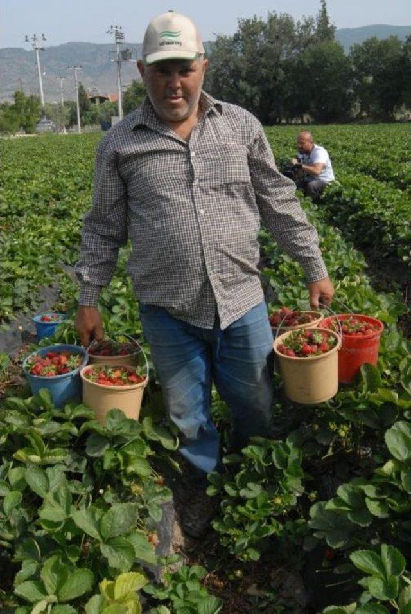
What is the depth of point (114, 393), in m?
2.814
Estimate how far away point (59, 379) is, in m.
2.938
